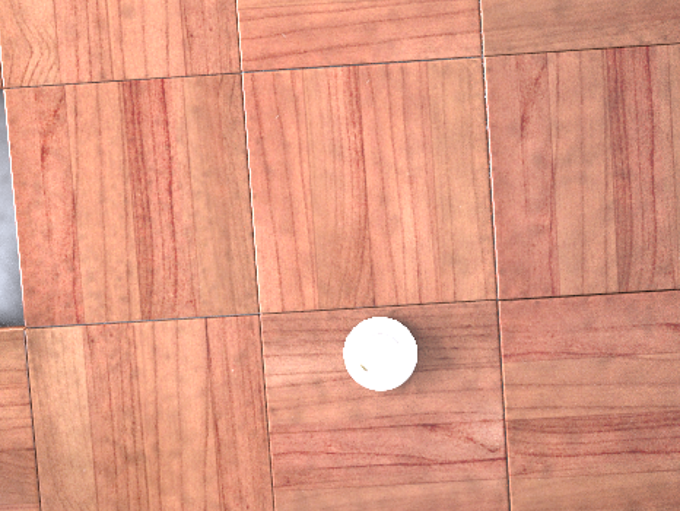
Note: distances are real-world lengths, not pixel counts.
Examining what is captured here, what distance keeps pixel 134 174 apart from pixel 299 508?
495 millimetres

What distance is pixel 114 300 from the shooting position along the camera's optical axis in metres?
1.75

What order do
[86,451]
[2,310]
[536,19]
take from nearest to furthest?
[536,19], [86,451], [2,310]

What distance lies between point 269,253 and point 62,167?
0.97 feet

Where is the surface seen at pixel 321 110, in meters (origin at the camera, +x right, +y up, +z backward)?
(-0.02, 0.19, -1.70)

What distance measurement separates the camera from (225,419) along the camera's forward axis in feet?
5.73

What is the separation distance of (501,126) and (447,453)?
44 cm

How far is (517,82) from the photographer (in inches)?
65.5

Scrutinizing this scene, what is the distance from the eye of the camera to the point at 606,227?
166cm

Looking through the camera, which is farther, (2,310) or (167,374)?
(2,310)

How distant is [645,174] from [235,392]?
61cm

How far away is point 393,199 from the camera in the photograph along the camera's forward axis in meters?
1.70

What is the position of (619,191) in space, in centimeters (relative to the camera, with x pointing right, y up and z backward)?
(36, 8, -166)

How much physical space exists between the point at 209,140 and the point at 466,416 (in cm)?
50

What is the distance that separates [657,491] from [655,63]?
561 millimetres

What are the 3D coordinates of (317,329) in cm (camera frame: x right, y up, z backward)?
(-3, -10, -172)

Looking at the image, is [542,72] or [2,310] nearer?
[542,72]

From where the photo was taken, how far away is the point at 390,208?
1.70 m

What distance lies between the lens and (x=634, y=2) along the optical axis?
164 centimetres

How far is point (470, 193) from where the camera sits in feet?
5.53

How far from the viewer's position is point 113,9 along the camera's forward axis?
1.72m

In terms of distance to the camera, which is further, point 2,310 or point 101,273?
point 2,310

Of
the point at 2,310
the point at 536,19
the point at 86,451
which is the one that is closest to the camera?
the point at 536,19
